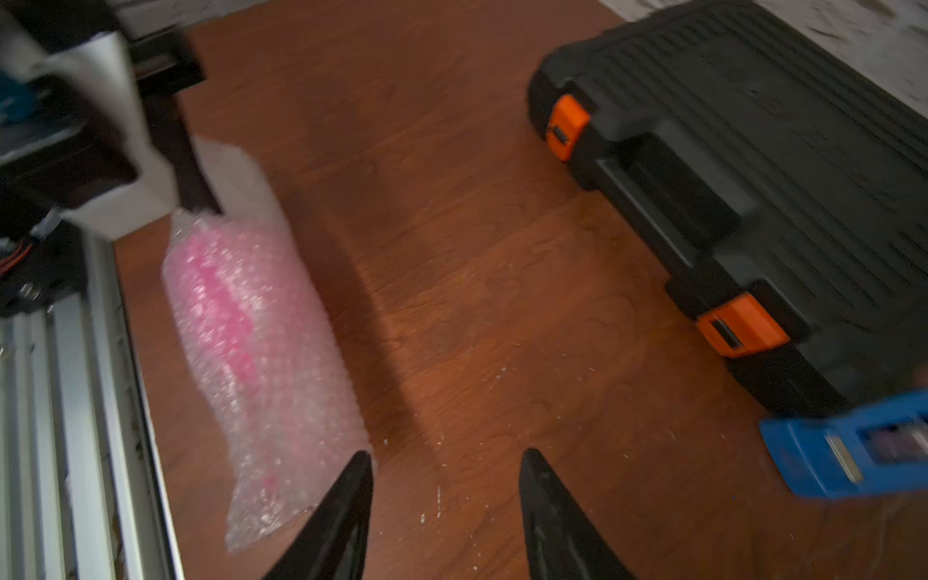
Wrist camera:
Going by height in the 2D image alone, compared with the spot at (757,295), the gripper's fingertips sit lower.
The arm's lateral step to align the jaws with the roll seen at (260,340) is 4.4 inches left.
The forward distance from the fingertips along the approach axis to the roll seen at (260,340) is 3.8 inches.
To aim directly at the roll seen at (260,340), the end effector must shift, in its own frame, down.
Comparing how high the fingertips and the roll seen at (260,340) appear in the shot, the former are lower.
